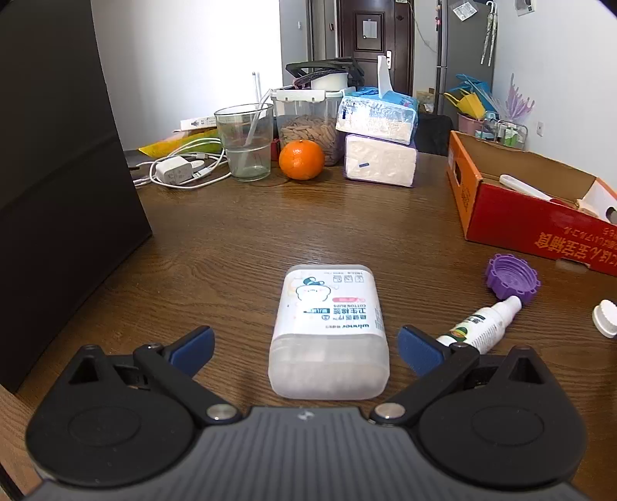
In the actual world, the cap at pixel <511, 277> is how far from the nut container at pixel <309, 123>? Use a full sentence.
distance from the cap at pixel <511, 277> to the nut container at pixel <309, 123> is roughly 339 mm
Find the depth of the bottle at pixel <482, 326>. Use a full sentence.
The z-distance from the camera to the bottle at pixel <482, 326> is 156 mm.
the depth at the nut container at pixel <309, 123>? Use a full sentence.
The nut container at pixel <309, 123> sits 398 mm from the camera.
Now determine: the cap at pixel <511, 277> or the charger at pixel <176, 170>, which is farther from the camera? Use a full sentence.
Seen from the camera, of the cap at pixel <511, 277> and the charger at pixel <176, 170> the further one is the charger.
